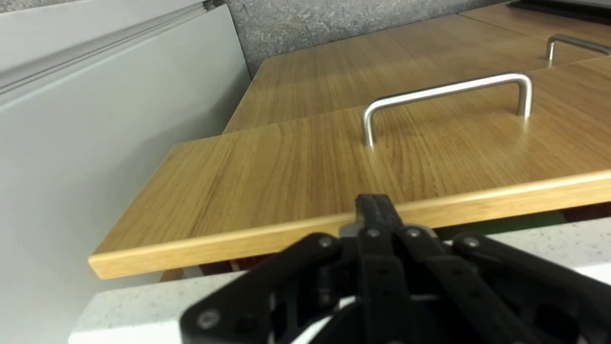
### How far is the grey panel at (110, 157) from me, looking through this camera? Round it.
0.34 m

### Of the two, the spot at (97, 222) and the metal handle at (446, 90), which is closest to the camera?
the metal handle at (446, 90)

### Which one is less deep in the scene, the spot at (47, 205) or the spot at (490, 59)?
the spot at (47, 205)

